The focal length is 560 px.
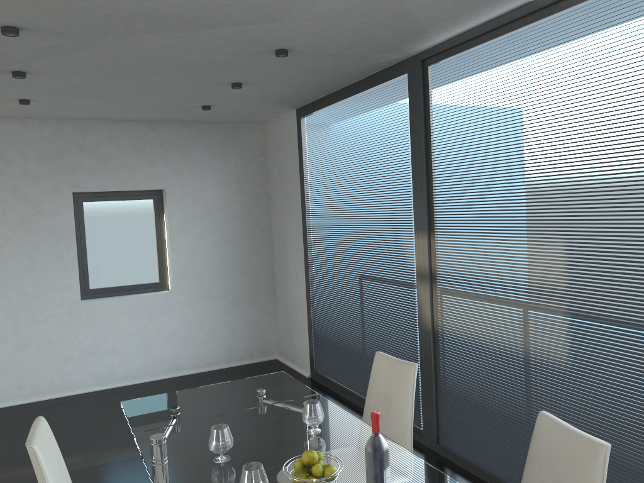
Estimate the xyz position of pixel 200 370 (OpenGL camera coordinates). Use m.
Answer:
(-1.32, -1.40, -6.07)

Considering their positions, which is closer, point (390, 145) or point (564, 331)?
point (564, 331)

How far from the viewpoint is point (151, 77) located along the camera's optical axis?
13.0ft

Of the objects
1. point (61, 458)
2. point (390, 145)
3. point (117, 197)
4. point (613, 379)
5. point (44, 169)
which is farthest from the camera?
point (117, 197)

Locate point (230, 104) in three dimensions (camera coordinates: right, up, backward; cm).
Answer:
(-83, 125, -509)

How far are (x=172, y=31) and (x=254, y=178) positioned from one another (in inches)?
130

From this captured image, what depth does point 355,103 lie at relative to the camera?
4460 mm

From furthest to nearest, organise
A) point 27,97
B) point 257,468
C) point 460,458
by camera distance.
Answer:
point 27,97, point 460,458, point 257,468

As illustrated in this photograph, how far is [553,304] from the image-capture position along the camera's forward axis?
283cm

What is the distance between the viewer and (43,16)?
2.68 meters

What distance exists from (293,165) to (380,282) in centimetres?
189

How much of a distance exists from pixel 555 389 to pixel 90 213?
4.72m

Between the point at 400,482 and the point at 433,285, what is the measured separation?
6.41 feet

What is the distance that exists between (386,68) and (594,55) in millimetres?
1719

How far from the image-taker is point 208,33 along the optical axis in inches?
121

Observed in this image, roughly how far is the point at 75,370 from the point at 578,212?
4871 millimetres

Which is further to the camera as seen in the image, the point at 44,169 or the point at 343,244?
the point at 44,169

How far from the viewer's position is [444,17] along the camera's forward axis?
300cm

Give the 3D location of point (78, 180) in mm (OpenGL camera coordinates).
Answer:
(-2394, 604, -5494)

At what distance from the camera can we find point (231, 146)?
6161 millimetres

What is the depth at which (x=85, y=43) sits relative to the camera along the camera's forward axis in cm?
312

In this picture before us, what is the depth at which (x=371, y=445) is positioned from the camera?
173cm

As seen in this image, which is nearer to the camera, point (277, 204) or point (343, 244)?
point (343, 244)
